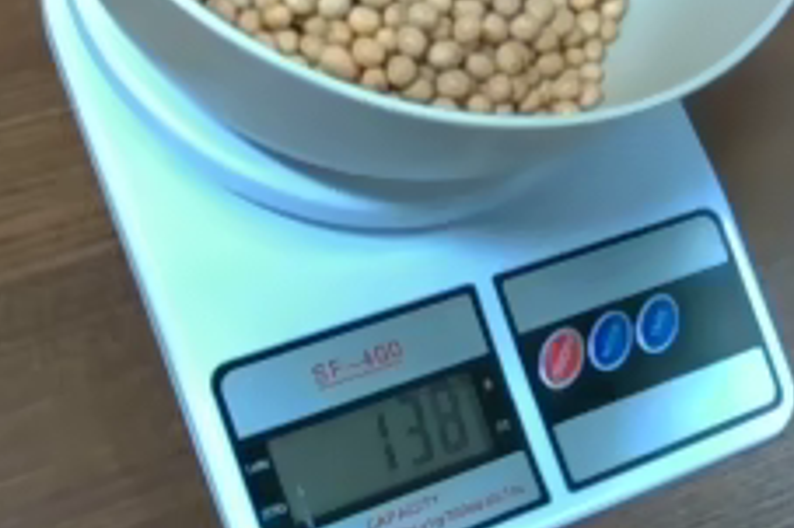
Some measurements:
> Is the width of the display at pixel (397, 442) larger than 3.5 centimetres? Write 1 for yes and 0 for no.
0
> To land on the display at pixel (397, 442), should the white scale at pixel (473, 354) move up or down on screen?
down
